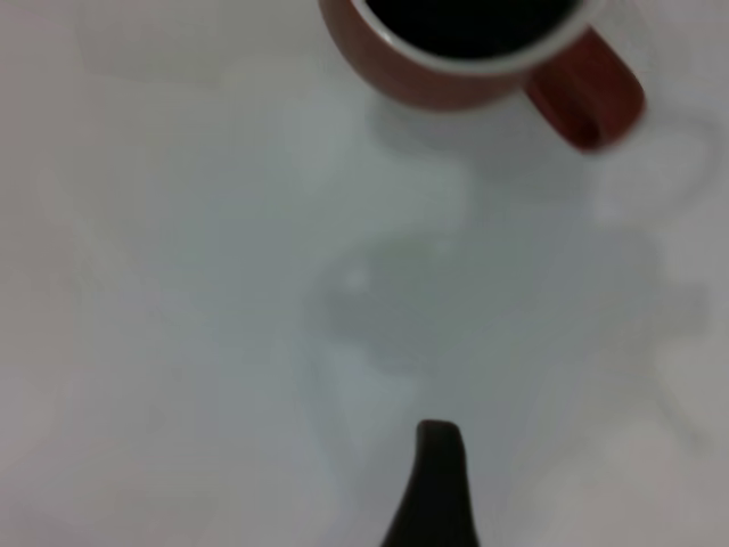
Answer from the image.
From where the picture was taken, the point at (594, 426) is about 12 inches away.
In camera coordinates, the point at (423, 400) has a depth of 12 inches.
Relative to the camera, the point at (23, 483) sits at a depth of 12 inches.
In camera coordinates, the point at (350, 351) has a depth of 12 inches.
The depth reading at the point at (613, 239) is 12 inches.
